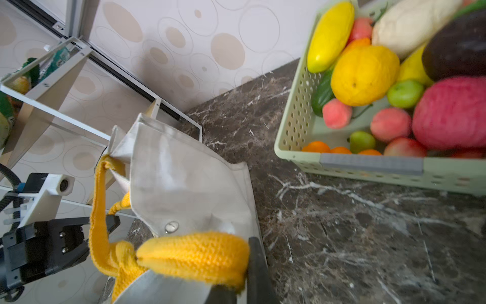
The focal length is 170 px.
breadth of the yellow fruit at (365, 74) (inches): 2.6
estimated 3D distance, the yellow fruit at (365, 74) to the green basket at (441, 173) (inches): 4.8
nearest pick (the yellow fruit at (365, 74), the green basket): green basket
